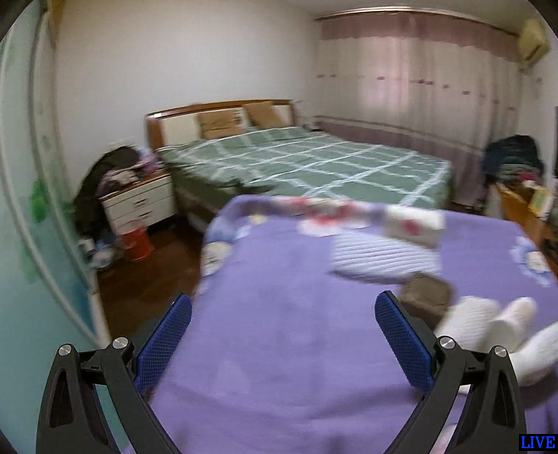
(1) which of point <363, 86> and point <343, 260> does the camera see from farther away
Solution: point <363, 86>
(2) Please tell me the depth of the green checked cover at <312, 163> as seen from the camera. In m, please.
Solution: 1.380
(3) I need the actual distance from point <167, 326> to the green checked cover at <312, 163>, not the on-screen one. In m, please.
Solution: 1.396
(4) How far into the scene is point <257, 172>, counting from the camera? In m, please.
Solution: 1.209
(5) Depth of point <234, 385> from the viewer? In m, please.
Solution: 0.143
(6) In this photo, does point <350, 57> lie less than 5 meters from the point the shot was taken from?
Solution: yes
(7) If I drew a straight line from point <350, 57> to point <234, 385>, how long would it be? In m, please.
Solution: 3.615
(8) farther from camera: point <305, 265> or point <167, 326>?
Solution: point <305, 265>
